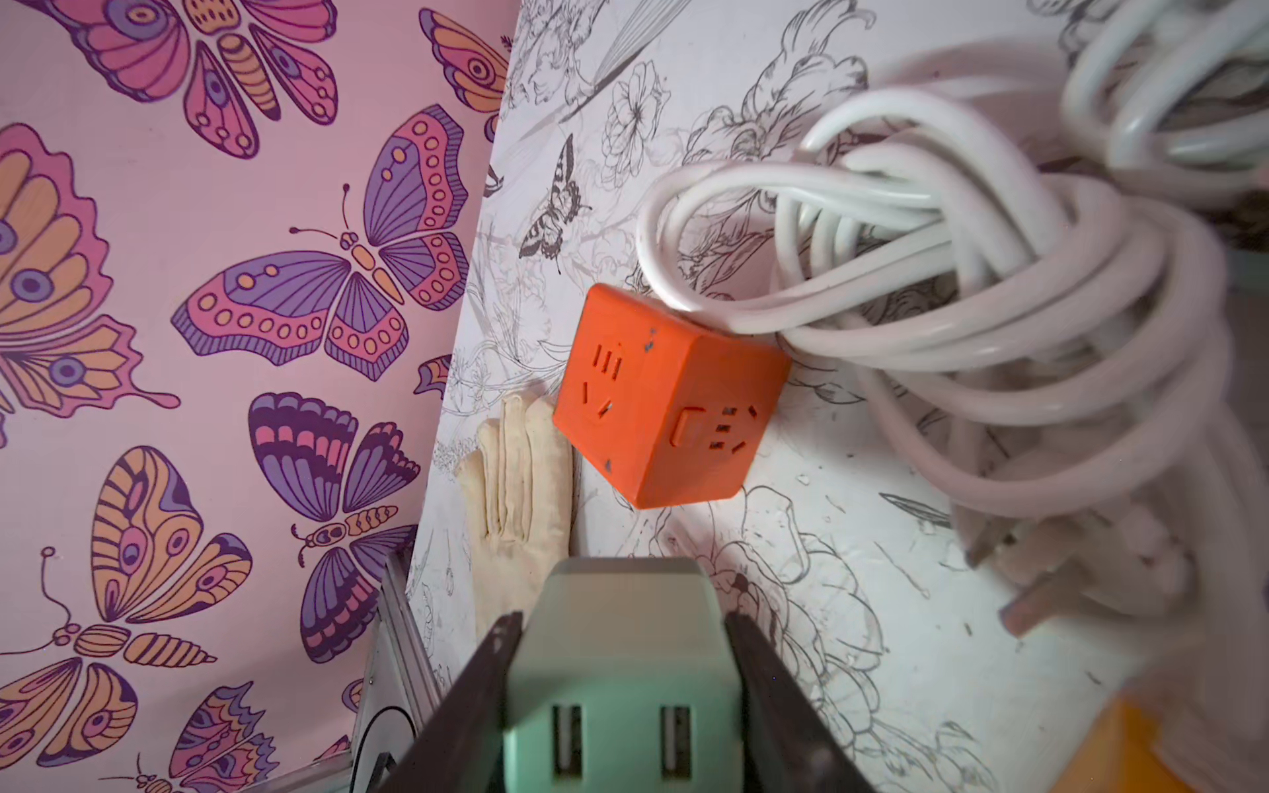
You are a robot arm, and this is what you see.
grip width for the orange cube socket	8 cm
viewer distance to the mint-green plug	8 cm
